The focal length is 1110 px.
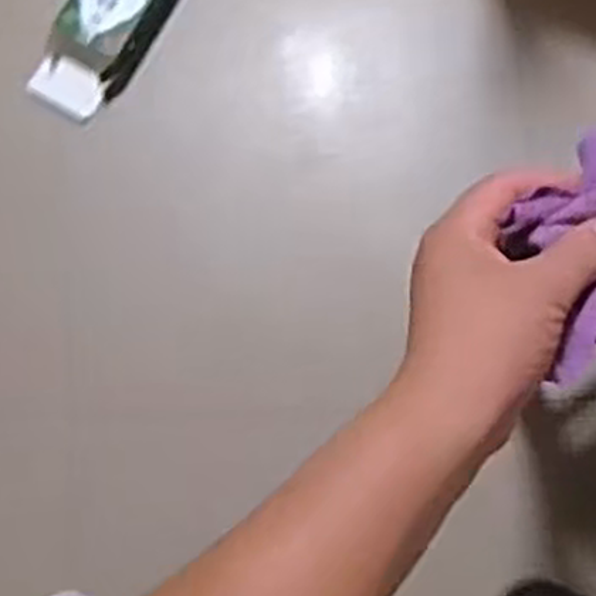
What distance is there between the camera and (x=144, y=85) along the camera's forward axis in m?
1.441

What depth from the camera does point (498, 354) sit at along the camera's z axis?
41.8 cm

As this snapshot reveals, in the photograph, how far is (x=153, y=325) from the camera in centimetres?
145.9

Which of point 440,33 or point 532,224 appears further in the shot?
point 440,33

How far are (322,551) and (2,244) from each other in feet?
3.589

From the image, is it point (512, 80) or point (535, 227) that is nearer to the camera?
point (535, 227)

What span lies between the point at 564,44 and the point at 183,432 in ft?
2.260

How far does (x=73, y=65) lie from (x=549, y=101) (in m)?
0.604

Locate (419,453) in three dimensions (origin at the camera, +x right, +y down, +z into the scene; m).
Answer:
(0.044, 0.056, 0.408)

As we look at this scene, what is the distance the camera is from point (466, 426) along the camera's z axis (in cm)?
41.2

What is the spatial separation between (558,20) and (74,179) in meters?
0.678

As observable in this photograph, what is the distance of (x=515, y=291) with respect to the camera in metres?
0.423

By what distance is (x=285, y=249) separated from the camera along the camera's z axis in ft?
4.806

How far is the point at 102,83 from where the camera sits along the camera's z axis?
1.420 m

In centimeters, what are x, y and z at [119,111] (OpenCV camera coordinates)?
(-23.2, -24.3, 144.0)

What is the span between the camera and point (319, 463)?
0.406 metres

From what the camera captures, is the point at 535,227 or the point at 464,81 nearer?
the point at 535,227

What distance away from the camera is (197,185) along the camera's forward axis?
146.1 centimetres

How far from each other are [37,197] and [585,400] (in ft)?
2.390

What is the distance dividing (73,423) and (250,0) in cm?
58.3

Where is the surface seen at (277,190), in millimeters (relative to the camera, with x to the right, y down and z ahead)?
(-27, -141, 1458)
